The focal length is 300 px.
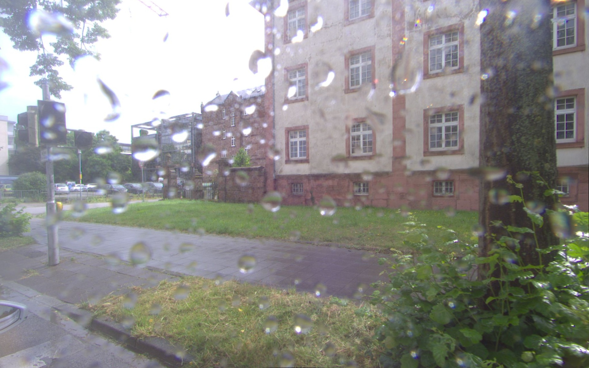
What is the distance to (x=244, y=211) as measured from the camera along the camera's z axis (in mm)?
12378

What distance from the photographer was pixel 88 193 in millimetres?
27837

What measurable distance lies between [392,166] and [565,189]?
510 inches

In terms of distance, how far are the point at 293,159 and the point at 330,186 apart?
2.84m

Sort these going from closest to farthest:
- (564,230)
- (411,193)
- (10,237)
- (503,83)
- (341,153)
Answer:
(564,230), (503,83), (10,237), (411,193), (341,153)

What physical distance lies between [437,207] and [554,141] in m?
12.4

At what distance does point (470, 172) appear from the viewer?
12562 mm

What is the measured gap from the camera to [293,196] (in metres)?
17.2

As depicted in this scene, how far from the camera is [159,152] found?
76.3 metres

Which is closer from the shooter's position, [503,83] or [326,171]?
[503,83]

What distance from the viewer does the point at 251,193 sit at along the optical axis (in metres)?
18.6

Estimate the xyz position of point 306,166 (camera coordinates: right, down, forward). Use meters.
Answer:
(0.64, -1.21, 16.78)

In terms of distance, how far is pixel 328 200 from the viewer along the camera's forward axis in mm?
16014

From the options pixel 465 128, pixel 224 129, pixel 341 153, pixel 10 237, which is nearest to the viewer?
pixel 10 237

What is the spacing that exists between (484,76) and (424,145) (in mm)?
12443

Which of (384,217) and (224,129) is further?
(224,129)

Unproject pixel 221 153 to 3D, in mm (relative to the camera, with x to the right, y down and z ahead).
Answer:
(-15620, -7404, 63644)

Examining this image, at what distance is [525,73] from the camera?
1.82 metres

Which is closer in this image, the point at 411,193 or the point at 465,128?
the point at 465,128

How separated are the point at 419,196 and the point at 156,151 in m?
75.3

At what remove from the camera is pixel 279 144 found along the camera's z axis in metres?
17.7

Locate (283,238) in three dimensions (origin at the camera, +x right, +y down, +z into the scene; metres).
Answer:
(-0.28, 1.13, 7.16)

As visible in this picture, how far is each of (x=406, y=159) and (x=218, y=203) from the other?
10192 mm
